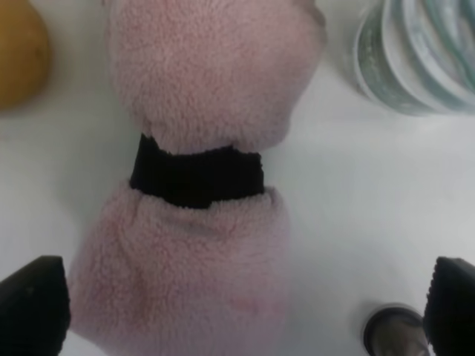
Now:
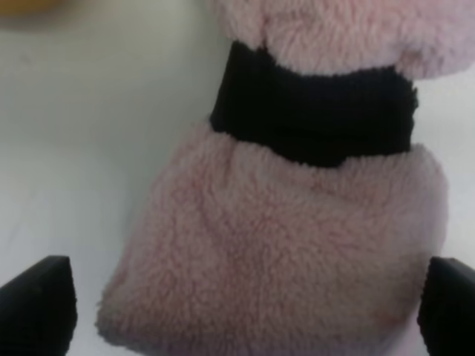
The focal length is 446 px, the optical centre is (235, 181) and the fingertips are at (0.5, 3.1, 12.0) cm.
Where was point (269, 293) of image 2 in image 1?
[158, 291]
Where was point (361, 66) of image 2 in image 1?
[206, 149]
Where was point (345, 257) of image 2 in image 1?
[205, 266]
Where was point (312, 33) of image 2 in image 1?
[170, 134]
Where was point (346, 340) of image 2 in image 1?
[212, 319]
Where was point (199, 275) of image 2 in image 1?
[116, 282]
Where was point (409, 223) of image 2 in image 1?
[246, 243]
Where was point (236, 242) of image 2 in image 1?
[139, 261]
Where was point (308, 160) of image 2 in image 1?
[188, 205]
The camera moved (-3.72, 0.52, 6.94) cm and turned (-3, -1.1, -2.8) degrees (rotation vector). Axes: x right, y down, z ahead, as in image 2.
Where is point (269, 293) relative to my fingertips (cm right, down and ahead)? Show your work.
In image 1: (158, 291)
Lens distortion: small
Without the rotation = (158, 291) rotated by (3, 1.1, 2.8) degrees = (163, 263)
Shift in x = 163 - 269 = -106 px
Pixels from centre = 163 - 235 = -72 px
Depth = (focal length * move right - pixels from centre * move ahead) / shift = (446 * (-3.72) - (-72) * 6.94) / (-106) = (-1659.12 - (-499.68)) / (-106) = -1159.44 / (-106) = 10.9 cm
Right of the camera = (x - centre x) * depth / focal length = (269 - 235) * 10.9 / 446 = 0.8 cm
Down from the camera = (y - centre y) * depth / focal length = (293 - 181) * 10.9 / 446 = 2.7 cm
From the fingertips = (right, down, depth) - fingertips = (0.8, 2.7, 10.9) - (0.5, 3.1, 12.0) = (0.3, -0.4, -1.1) cm
Between the fingers? yes
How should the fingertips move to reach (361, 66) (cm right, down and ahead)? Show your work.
In image 1: (206, 149)
Lens distortion: small
Without the rotation = (206, 149) rotated by (3, 1.1, 2.8) degrees = (217, 124)
Shift in x = 217 - 361 = -144 px
Pixels from centre = 217 - 235 = -18 px
Depth = (focal length * move right - pixels from centre * move ahead) / shift = (446 * (-3.72) - (-18) * 6.94) / (-144) = (-1659.12 - (-124.92)) / (-144) = -1534.2 / (-144) = 10.7 cm
Right of the camera = (x - centre x) * depth / focal length = (361 - 235) * 10.7 / 446 = 3.0 cm
Down from the camera = (y - centre y) * depth / focal length = (66 - 181) * 10.7 / 446 = -2.8 cm
From the fingertips = (right, down, depth) - fingertips = (3.0, -2.8, 10.7) - (0.5, 3.1, 12.0) = (2.5, -5.9, -1.3) cm
Between the fingers? no
